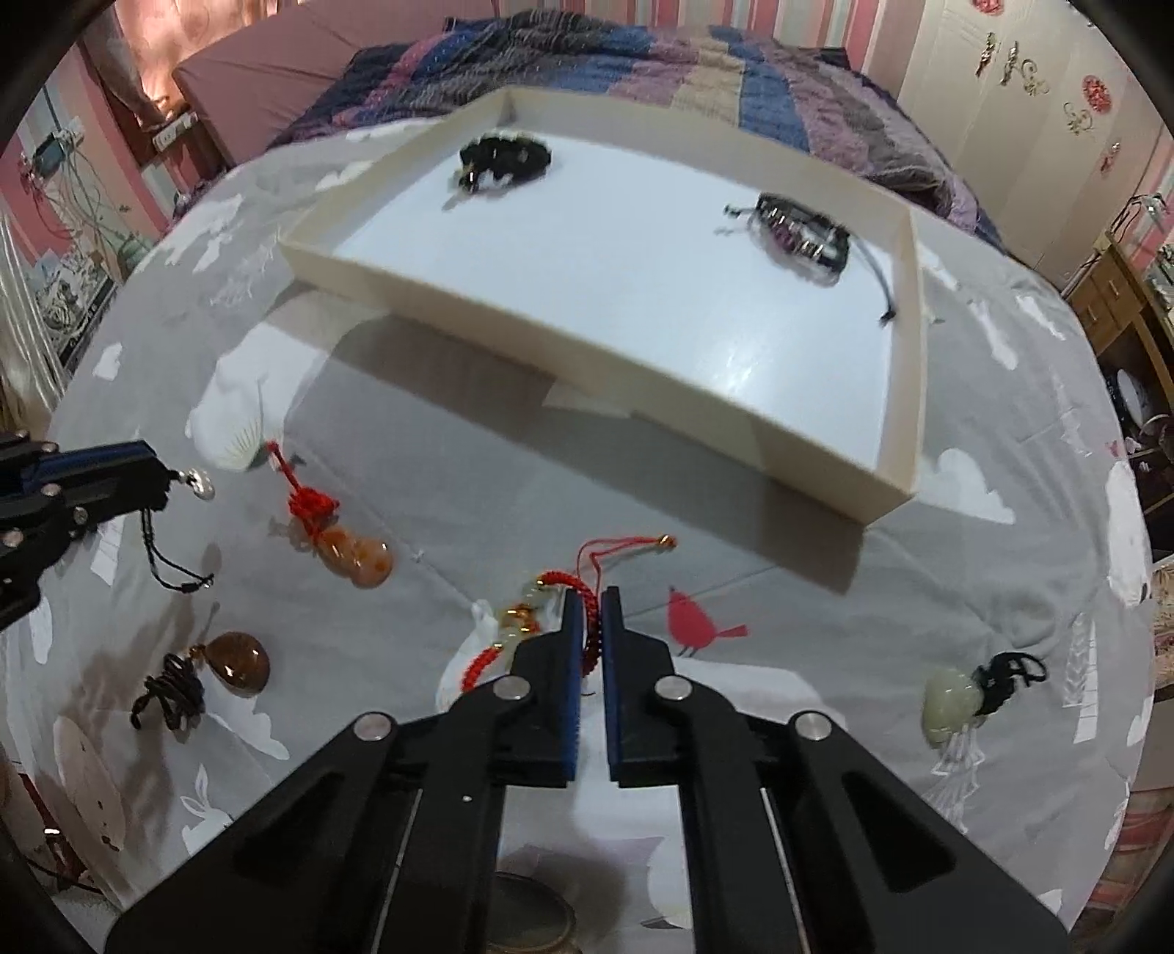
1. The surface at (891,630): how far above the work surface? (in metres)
Measured up from the work surface, the surface at (891,630) is at 0.000 m.
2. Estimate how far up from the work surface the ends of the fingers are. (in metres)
The tool tip's height over the work surface is 0.020 m.
